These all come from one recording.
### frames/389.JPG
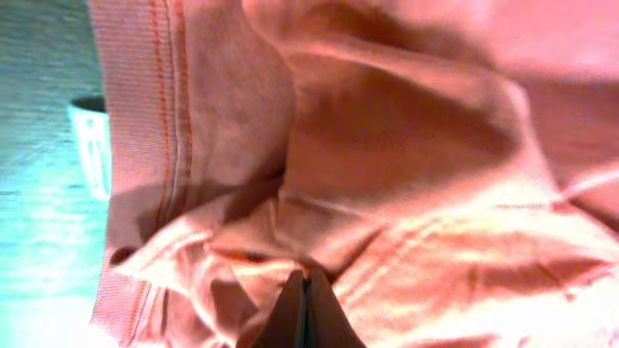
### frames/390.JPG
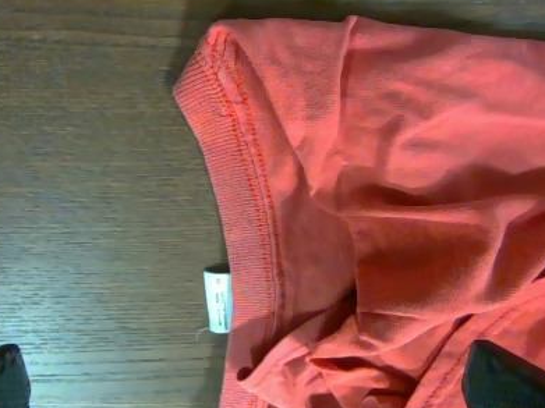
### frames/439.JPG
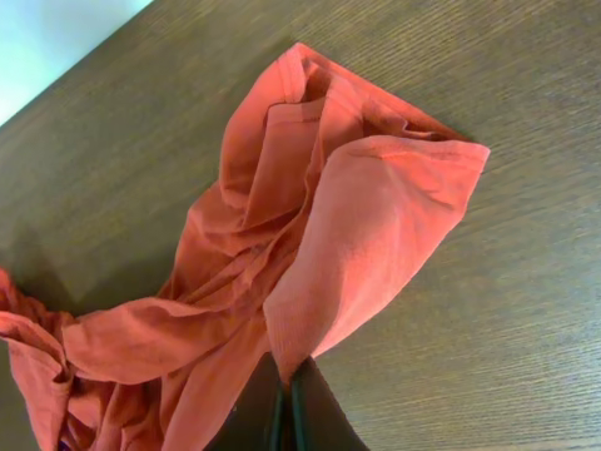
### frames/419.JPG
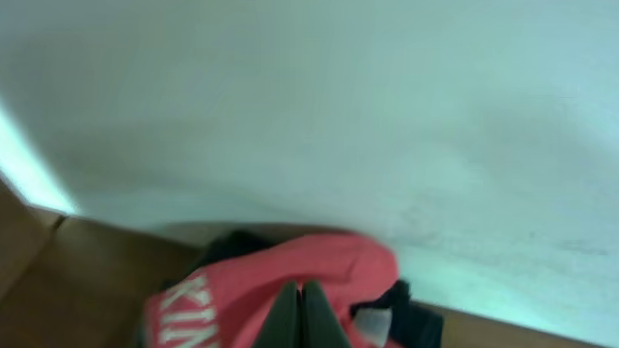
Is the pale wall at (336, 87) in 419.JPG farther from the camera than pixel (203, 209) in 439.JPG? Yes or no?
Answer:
No
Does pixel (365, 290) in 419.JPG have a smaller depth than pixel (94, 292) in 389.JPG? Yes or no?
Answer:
No
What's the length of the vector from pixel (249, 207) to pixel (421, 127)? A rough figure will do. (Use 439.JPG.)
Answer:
12 cm
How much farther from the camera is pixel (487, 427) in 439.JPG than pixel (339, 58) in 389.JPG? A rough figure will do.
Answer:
18 cm
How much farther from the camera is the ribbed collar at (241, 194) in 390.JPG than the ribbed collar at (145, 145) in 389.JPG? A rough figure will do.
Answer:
8 cm
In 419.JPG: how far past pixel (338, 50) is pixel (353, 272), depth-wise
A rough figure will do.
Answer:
12 cm
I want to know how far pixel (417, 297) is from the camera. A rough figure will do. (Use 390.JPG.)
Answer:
18 cm
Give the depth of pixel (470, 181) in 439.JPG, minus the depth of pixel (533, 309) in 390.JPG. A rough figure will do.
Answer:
5 cm
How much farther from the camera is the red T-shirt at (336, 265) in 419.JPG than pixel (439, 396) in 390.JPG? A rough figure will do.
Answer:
11 cm
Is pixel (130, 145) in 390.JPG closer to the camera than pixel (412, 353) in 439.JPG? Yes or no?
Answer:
Yes
